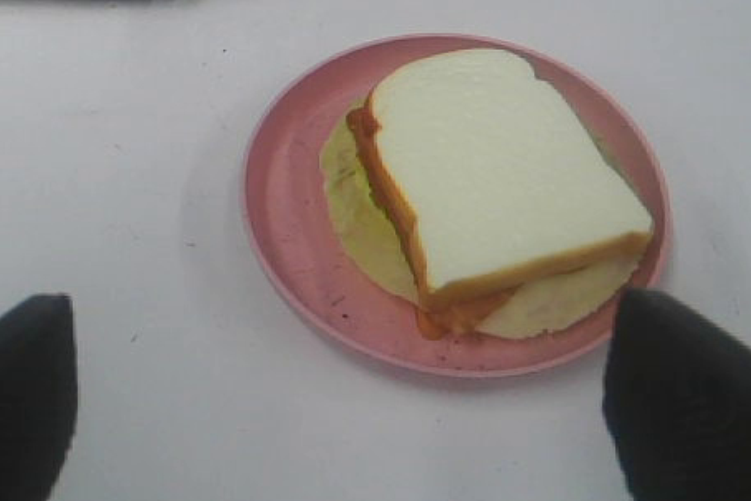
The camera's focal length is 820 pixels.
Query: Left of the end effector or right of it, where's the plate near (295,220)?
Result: Left.
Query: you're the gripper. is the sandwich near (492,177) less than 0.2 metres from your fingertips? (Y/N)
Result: N.
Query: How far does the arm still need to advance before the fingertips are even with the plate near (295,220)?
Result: 0.281 metres.
